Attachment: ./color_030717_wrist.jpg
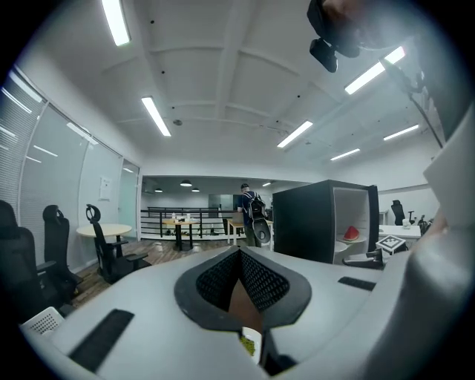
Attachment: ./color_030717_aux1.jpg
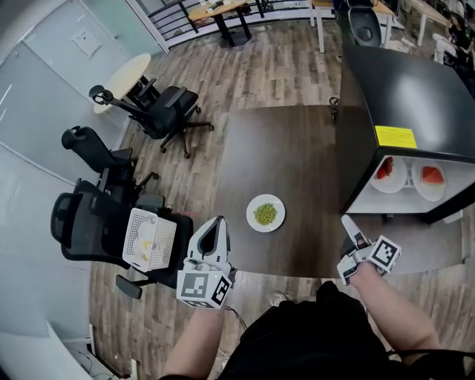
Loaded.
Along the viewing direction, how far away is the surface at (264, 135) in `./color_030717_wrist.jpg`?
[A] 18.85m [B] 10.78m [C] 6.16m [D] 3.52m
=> [D] 3.52m
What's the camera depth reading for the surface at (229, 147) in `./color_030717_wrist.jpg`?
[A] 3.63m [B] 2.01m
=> [A] 3.63m
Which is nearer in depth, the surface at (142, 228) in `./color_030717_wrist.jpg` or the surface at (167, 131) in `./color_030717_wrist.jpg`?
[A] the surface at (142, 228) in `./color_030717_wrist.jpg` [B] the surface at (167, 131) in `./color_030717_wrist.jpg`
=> [B] the surface at (167, 131) in `./color_030717_wrist.jpg`
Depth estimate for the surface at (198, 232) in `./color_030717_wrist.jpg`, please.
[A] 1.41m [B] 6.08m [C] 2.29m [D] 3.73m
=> [D] 3.73m
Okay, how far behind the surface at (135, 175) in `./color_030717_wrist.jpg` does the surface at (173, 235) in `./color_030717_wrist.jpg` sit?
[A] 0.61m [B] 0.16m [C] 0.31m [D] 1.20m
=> [A] 0.61m
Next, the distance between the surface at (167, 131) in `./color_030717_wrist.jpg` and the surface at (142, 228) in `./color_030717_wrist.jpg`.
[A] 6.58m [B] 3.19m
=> [B] 3.19m
